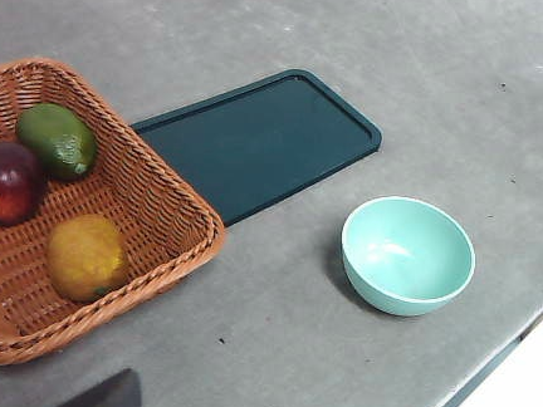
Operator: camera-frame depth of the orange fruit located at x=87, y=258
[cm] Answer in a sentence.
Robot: The orange fruit located at x=87, y=258 lies at roughly 42.7 cm from the camera.
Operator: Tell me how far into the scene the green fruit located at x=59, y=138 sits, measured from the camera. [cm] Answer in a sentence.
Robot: From the viewpoint of this photo, the green fruit located at x=59, y=138 is 49.1 cm away.
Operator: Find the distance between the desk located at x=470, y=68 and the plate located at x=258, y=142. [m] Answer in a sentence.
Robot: As the crow flies, the desk located at x=470, y=68 to the plate located at x=258, y=142 is 0.358 m.
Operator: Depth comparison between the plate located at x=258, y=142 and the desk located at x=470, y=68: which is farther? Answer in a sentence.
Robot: From the camera's viewpoint, the farther of the plate located at x=258, y=142 and the desk located at x=470, y=68 is the desk.
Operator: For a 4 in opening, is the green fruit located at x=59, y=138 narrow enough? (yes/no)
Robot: Yes.
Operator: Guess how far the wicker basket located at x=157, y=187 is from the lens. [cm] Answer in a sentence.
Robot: The estimated depth of the wicker basket located at x=157, y=187 from the camera is 49.0 cm.
